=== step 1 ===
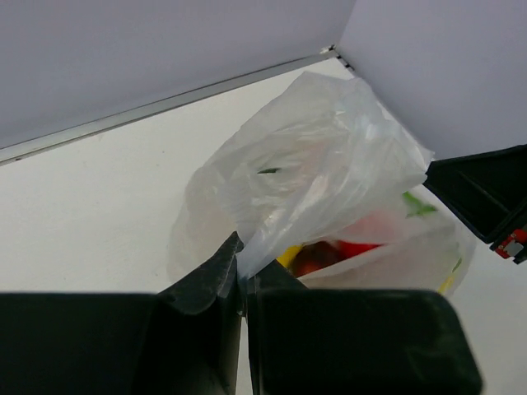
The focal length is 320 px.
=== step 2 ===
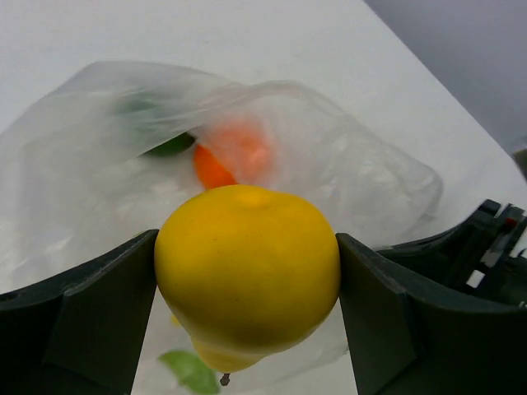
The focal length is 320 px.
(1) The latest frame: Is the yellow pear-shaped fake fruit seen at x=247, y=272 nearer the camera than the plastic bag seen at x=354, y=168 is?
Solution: Yes
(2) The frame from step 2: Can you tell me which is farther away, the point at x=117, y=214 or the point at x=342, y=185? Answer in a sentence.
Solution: Of the point at x=117, y=214 and the point at x=342, y=185, the more distant from the viewpoint is the point at x=342, y=185.
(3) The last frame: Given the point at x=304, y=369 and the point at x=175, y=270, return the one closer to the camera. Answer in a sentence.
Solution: Checking the point at x=304, y=369 against the point at x=175, y=270, the one with less depth is the point at x=175, y=270.
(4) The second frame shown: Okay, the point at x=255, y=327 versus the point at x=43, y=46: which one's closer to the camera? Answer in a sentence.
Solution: Of the point at x=255, y=327 and the point at x=43, y=46, the lower depth value goes to the point at x=255, y=327.
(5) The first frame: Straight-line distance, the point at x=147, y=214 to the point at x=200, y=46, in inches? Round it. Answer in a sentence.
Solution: The 3D distance between the point at x=147, y=214 and the point at x=200, y=46 comes to 10 inches.
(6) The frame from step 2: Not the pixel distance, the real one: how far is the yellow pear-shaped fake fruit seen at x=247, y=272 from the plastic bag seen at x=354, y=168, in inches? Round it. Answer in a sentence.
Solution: The estimated distance from the plastic bag seen at x=354, y=168 to the yellow pear-shaped fake fruit seen at x=247, y=272 is 13 inches.
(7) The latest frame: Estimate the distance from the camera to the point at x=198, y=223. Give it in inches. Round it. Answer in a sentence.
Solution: In camera coordinates, the point at x=198, y=223 has a depth of 5 inches.
